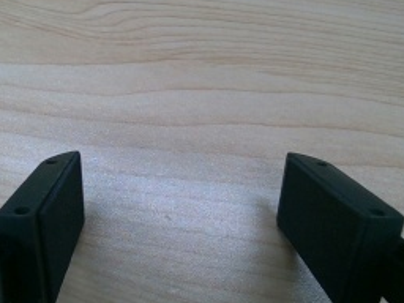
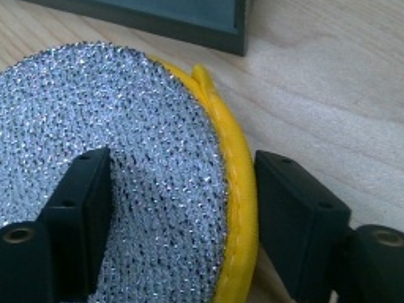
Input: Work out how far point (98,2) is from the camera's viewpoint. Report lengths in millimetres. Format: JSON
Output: {"value_mm": 134}
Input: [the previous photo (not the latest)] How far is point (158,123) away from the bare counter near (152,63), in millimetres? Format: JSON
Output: {"value_mm": 30}
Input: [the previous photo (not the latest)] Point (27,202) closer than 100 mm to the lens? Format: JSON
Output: {"value": true}
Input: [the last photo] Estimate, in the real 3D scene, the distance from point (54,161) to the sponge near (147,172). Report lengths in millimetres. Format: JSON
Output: {"value_mm": 29}
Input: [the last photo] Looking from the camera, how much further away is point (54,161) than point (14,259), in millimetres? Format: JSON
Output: {"value_mm": 38}
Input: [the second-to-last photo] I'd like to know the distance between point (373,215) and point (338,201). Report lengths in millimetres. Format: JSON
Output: {"value_mm": 7}
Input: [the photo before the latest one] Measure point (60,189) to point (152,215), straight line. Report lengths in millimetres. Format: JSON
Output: {"value_mm": 42}
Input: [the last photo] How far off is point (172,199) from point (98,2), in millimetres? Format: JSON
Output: {"value_mm": 92}
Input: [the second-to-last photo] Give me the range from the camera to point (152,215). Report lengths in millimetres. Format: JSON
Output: {"value_mm": 110}
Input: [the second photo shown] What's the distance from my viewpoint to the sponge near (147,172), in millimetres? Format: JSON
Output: {"value_mm": 90}
